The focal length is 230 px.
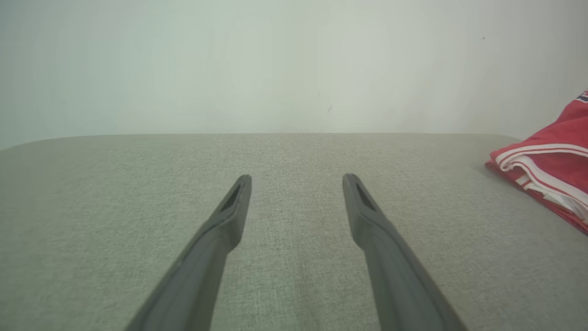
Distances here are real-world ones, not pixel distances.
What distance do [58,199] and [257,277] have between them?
21.6 centimetres

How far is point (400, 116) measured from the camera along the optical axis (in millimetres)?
612

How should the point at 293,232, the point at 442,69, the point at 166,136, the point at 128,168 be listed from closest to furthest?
1. the point at 293,232
2. the point at 128,168
3. the point at 166,136
4. the point at 442,69

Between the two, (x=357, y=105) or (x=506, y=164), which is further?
(x=357, y=105)

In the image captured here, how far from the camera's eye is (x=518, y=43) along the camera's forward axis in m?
0.56

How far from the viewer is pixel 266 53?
1.543 feet

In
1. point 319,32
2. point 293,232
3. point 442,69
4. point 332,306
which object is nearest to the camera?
point 332,306

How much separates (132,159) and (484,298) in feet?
1.25

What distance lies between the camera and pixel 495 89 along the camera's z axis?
0.62m

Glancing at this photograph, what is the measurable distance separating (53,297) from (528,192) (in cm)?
48.1

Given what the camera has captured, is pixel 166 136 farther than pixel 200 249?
Yes

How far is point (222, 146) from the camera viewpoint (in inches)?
12.80

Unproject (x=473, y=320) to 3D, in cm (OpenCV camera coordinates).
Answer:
(12.6, 10.2, 14.9)

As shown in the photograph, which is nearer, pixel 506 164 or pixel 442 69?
pixel 506 164

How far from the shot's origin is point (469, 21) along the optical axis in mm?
510

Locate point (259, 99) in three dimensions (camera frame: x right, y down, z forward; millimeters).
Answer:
(-79, -175, 519)

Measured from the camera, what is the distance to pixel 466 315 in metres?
0.15

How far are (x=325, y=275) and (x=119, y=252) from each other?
157 mm

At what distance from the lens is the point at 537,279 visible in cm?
17.5

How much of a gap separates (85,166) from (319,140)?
31.7 centimetres

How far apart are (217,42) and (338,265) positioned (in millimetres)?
470

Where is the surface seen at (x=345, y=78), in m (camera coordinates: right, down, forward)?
(0.124, -0.230, 0.530)

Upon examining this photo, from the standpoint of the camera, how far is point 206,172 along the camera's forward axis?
10.10 inches
